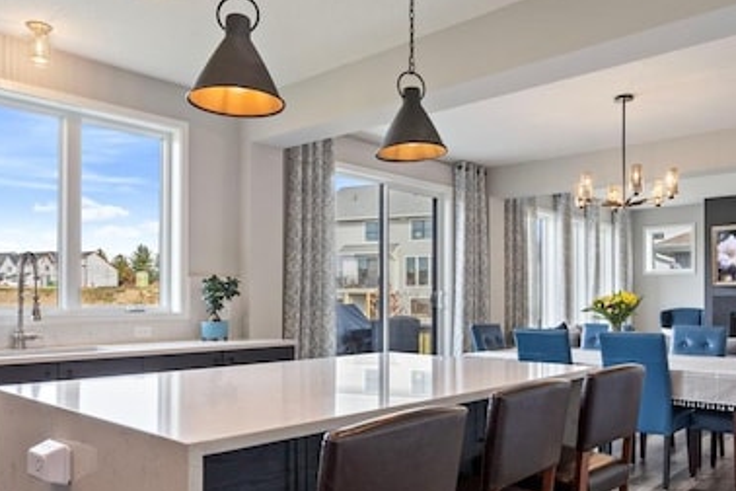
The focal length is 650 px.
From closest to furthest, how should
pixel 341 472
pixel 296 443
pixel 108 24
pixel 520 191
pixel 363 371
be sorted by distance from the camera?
1. pixel 341 472
2. pixel 296 443
3. pixel 363 371
4. pixel 108 24
5. pixel 520 191

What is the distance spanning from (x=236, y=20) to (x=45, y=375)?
7.34ft

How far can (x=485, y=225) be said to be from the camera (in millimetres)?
7409

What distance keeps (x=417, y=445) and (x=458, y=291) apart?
569cm

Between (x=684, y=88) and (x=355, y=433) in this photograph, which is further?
(x=684, y=88)

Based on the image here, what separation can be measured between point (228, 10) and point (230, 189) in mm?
1652

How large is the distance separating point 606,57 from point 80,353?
10.3ft

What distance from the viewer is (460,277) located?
6.97 meters

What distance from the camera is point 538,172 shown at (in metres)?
7.12

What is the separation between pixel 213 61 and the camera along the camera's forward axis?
84.6 inches

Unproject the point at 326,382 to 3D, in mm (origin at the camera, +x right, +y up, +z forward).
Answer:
(-139, -465, 2153)

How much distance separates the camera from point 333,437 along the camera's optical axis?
4.05 ft

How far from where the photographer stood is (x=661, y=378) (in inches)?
156

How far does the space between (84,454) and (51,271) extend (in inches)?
115

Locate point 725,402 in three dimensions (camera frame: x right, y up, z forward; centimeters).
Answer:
(222, -97, 385)

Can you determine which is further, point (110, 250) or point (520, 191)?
point (520, 191)

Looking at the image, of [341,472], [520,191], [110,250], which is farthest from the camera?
[520,191]

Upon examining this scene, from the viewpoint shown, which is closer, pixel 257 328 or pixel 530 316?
pixel 257 328

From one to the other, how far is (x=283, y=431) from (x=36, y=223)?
335 centimetres

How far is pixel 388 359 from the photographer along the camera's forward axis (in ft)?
9.57

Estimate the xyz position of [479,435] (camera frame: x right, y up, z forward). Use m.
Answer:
(0.45, -0.76, 2.52)

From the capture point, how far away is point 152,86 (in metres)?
4.64

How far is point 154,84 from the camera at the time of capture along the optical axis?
4644 mm
